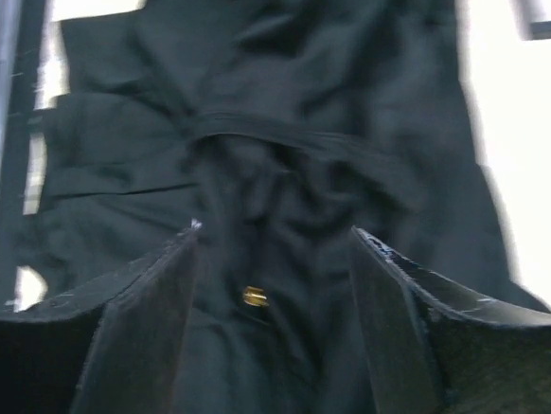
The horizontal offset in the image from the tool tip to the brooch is one centimetre to the left.
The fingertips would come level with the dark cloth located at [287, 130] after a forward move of seven centimetres.
